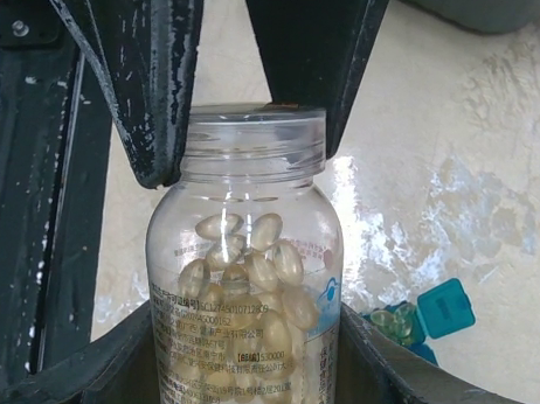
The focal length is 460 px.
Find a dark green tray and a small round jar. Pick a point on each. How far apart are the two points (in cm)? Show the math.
Dark green tray: pixel (484, 2), depth ≈ 33.8 cm
Small round jar: pixel (246, 239), depth ≈ 9.8 cm
Offset in the image plane ≈ 25.4 cm
Depth offset = 33.8 - 9.8 = 24.0 cm
Total distance = sqrt(offset in the image plane^2 + depth offset^2) = sqrt(25.4^2 + 24.0^2) = 34.9 cm
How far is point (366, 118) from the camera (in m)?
0.361
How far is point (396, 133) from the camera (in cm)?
35.5
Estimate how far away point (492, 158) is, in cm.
34.3
